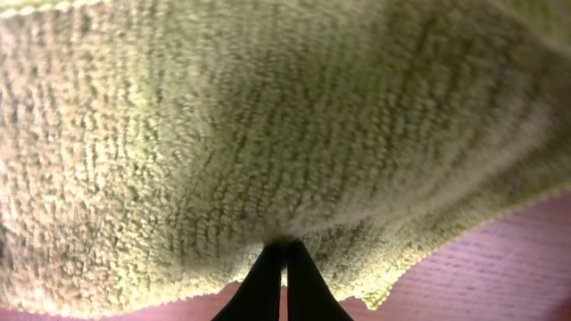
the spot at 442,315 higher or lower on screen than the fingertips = lower
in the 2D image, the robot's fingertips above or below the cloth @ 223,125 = below
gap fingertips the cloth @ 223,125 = 53mm
